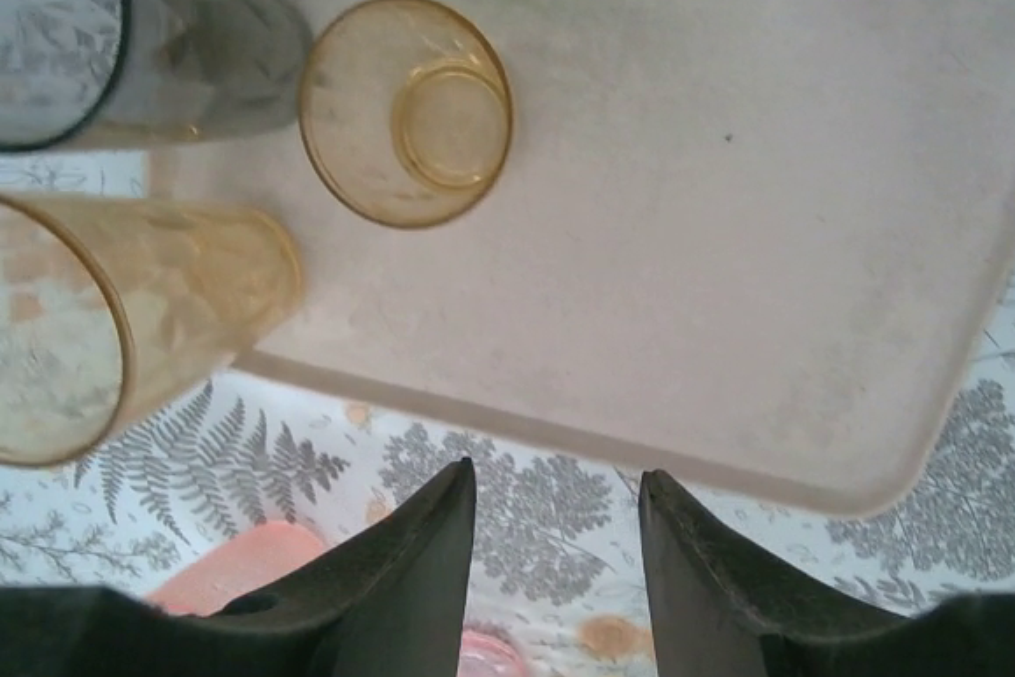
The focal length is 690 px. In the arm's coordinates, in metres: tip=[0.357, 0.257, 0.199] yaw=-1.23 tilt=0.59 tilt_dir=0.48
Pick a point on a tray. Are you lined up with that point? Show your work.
Tray: at (726, 272)
Going straight down, the gripper lands at: (600, 325)
Offset right in the image ≈ 0.056 m
Offset up in the image ≈ 0.025 m
Image right, in the arm's axes = (cos(yaw), sin(yaw)) = (cos(-1.23), sin(-1.23)) = (0.334, -0.942)
Image up, in the arm's axes = (-sin(yaw), cos(yaw)) = (0.942, 0.334)
Move = offset right × image right + offset up × image up = 0.056 × (0.334, -0.942) + 0.025 × (0.942, 0.334) = (0.042, -0.044) m
New position = tip + move = (0.357, 0.257) + (0.042, -0.044) = (0.399, 0.213) m
Distance to move = √(0.042² + (-0.044)²) = 0.061 m
Lined up (within 0.02 m)? 0.061 ≥ 0.02, so no
